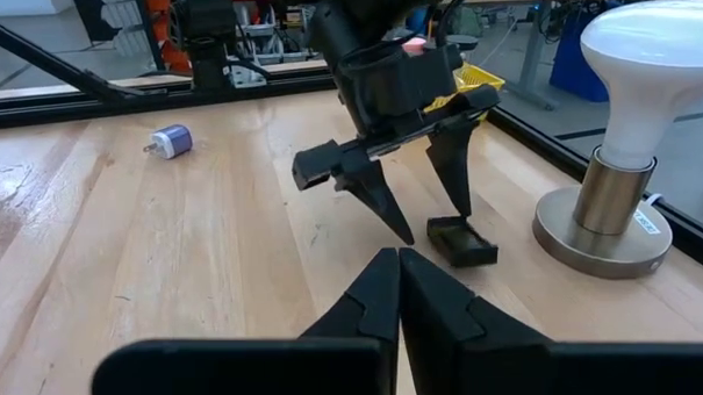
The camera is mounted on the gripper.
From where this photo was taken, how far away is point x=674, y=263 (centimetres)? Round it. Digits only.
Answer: 29
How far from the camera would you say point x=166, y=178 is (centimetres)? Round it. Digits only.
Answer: 41
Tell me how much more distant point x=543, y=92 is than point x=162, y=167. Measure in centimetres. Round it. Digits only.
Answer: 248
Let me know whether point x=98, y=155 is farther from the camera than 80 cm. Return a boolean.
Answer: False
